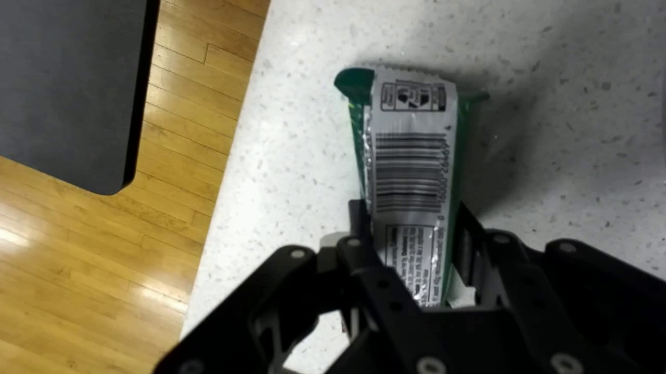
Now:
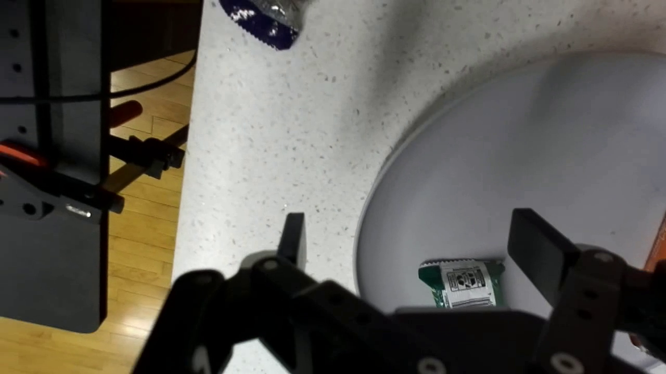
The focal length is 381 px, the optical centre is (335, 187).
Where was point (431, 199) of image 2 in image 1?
out of view
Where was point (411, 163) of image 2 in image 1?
out of view
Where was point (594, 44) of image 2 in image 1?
out of view
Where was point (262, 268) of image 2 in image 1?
on the gripper
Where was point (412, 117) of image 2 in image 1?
out of view
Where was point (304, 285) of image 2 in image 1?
on the gripper
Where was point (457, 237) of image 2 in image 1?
out of view
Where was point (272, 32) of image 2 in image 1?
out of view
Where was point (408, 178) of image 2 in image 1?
out of view
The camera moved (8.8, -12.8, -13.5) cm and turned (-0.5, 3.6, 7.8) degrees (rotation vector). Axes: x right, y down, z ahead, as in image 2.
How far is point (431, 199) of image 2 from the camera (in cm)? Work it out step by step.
In image 1: out of view, so can't triangulate
Depth ~ 25.2 cm
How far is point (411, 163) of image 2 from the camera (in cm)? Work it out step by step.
In image 1: out of view, so can't triangulate
Depth ~ 24.1 cm
